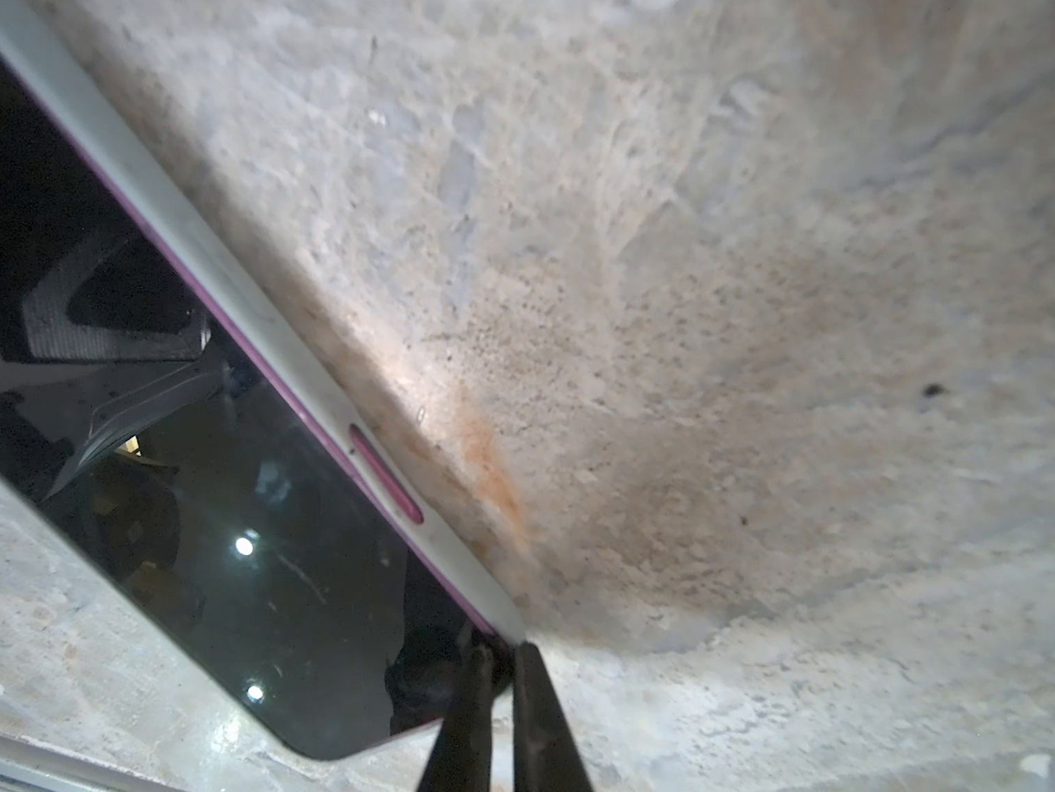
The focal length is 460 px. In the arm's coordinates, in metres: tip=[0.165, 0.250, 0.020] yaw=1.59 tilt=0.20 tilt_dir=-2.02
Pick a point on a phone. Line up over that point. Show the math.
Phone: at (62, 311)
Spot straight below the gripper: (492, 657)
Gap right in the picture ~ -0.079 m
Gap up in the picture ~ 0.067 m
Picture right, in the arm's axes = (cos(yaw), sin(yaw)) = (cos(1.59), sin(1.59)) = (-0.019, 1.000)
Picture up, in the arm's axes = (-sin(yaw), cos(yaw)) = (-1.000, -0.019)
Move = gap right * picture right + gap up * picture up = -0.079 * (-0.019, 1.000) + 0.067 * (-1.000, -0.019) = (-0.065, -0.080) m
New position = tip + move = (0.165, 0.250) + (-0.065, -0.080) = (0.100, 0.170) m
Distance to move = sqrt((-0.065)**2 + (-0.080)**2) = 0.103 m
Lined up to begin with (within 0.02 m)? 0.103 >= 0.02, so no
